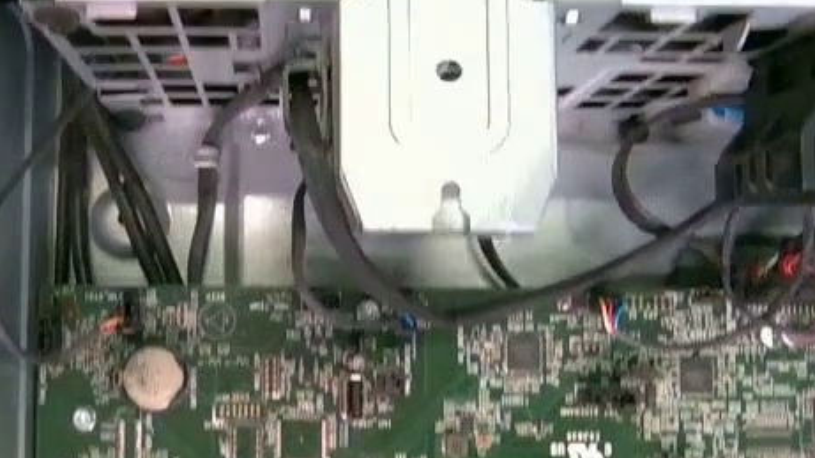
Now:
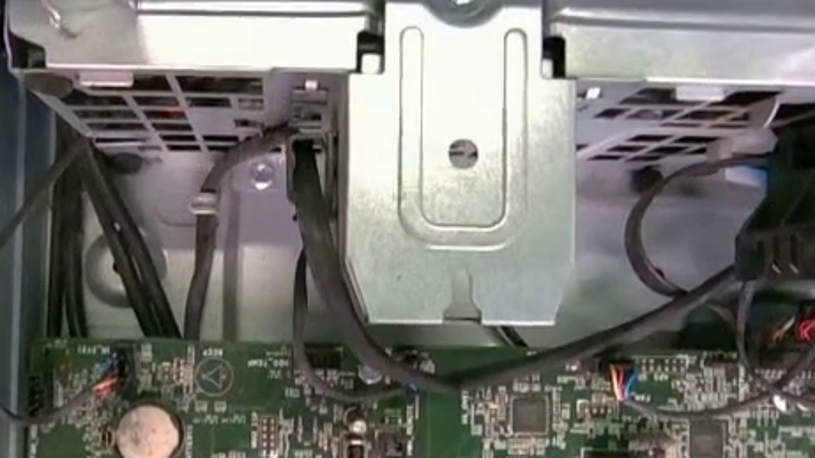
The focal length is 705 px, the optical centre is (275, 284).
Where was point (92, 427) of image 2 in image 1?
[100, 371]
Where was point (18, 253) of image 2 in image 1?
[27, 202]
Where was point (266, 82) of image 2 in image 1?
[262, 14]
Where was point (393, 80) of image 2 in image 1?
[381, 4]
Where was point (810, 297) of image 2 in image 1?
[791, 235]
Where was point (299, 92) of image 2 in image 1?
[294, 24]
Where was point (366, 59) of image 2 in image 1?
out of view
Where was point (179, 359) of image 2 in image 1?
[183, 304]
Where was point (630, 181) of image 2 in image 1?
[616, 132]
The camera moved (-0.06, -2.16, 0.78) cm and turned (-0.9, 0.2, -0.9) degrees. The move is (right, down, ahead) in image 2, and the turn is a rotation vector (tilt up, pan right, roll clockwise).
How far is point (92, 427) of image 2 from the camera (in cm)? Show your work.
Match in image 1: (100, 371)
Lens distortion: small
With the camera's turn undone = (100, 371) rotated by (0.9, -0.2, 0.9) degrees = (96, 357)
Parallax in y = 357 - 427 = -70 px
Pixels from centre = 357 - 284 = 73 px
Depth = (focal length * move down - pixels from centre * move ahead) / parallax = (705 * (-2.16) - 73 * 0.78) / (-70) = (-1522.8 - 56.94) / (-70) = -1579.74 / (-70) = 22.6 cm
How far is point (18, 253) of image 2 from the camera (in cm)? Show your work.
Match in image 1: (27, 202)
Lens distortion: small
With the camera's turn undone = (27, 202) rotated by (0.9, -0.2, 0.9) degrees = (25, 187)
Parallax in y = 187 - 253 = -66 px
Pixels from centre = 187 - 284 = -97 px
Depth = (focal length * move down - pixels from centre * move ahead) / parallax = (705 * (-2.16) - (-97) * 0.78) / (-66) = (-1522.8 - (-75.66)) / (-66) = -1447.14 / (-66) = 21.9 cm
